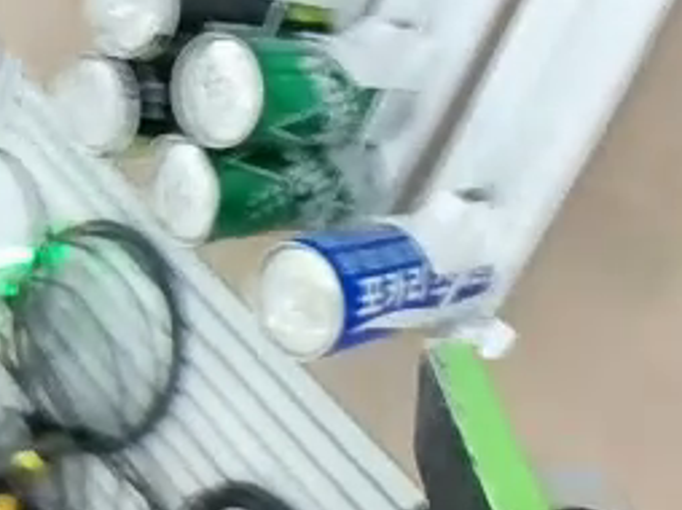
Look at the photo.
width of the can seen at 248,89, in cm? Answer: Close to 5.0cm.
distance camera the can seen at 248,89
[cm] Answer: It's roughly 42.9cm from the lens.
